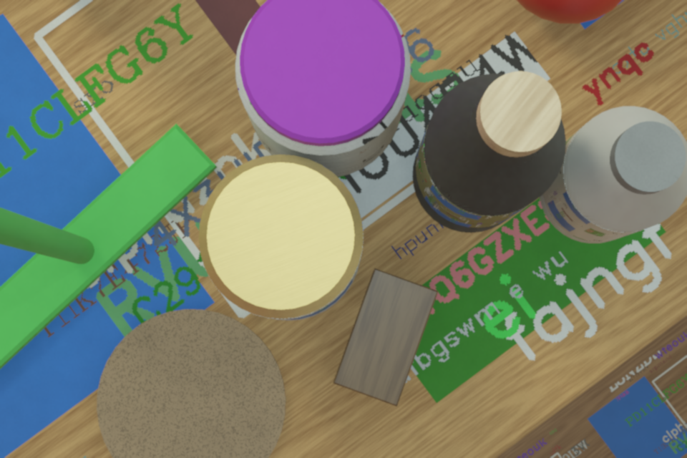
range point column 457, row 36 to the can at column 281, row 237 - 7.1 inches.
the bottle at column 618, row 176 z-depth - 25.6 inches.
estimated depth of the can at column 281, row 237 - 26.9 inches.
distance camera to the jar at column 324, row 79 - 26.4 inches.
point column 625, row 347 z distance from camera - 31.1 inches.
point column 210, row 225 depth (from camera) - 26.9 inches.
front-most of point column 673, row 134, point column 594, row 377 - Point column 673, row 134.
